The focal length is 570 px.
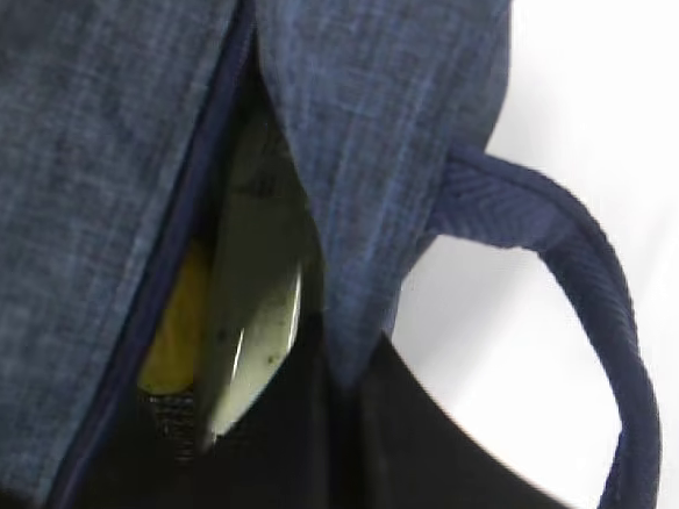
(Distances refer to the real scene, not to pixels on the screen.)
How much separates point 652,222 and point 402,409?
29.1 centimetres

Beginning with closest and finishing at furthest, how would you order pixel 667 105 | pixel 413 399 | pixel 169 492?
pixel 169 492 < pixel 413 399 < pixel 667 105

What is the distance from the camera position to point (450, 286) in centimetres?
32.8

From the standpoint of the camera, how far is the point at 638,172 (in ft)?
1.045

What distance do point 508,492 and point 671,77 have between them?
32.7 cm

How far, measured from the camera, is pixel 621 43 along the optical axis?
0.318 m

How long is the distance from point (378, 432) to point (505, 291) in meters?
0.265

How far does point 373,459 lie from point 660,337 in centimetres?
30.4

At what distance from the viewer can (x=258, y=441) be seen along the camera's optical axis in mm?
75

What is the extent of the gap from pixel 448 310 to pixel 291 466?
269mm

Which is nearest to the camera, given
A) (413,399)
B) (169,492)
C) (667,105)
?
(169,492)

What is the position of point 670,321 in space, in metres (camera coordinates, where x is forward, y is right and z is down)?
(0.319, 0.183, 0.037)

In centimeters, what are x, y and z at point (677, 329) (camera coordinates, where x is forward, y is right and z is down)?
(31.9, 18.7, 4.1)

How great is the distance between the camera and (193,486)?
0.065 metres

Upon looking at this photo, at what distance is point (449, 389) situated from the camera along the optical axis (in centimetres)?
33.1

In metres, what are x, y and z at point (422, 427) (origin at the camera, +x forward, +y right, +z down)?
(0.078, 0.011, 0.023)

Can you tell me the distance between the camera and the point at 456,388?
1.083 feet

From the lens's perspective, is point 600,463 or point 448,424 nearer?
point 448,424

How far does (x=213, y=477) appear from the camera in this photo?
6.6 centimetres

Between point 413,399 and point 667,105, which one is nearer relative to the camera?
point 413,399

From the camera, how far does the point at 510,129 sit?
0.325 m

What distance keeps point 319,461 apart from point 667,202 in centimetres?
31.3

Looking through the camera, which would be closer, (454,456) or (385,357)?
(454,456)
